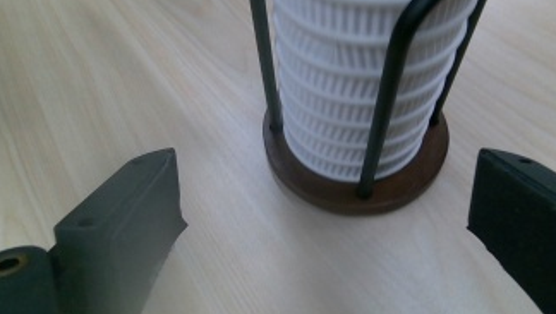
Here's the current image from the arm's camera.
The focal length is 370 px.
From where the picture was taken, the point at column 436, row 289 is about 7 inches away.
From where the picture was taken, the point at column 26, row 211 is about 9 inches away.
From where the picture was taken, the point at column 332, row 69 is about 5 inches away.
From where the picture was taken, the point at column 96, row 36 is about 12 inches away.
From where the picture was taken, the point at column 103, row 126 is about 10 inches away.
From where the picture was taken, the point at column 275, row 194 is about 8 inches away.
